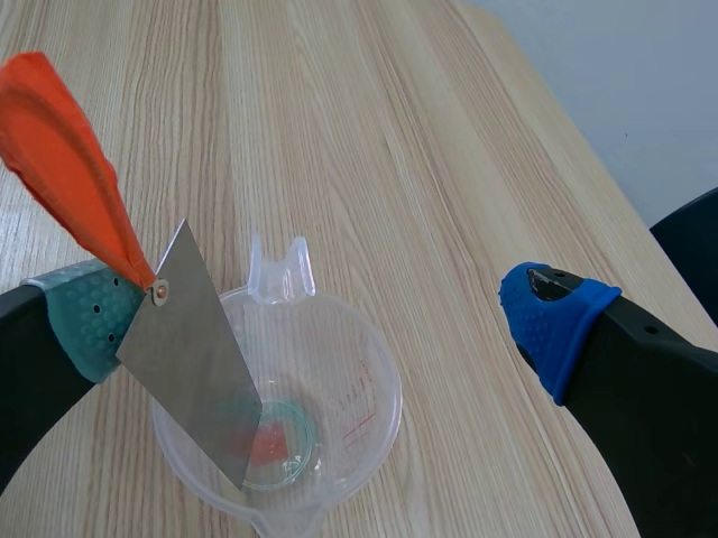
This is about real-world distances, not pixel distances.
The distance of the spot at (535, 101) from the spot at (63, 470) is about 57.2cm.
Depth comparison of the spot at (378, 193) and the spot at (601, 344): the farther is the spot at (378, 193).
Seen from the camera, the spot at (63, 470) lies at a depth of 21.3cm.
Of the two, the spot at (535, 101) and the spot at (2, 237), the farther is the spot at (535, 101).
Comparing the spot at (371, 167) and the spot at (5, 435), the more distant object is the spot at (371, 167).
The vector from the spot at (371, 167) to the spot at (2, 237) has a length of 27.1cm.
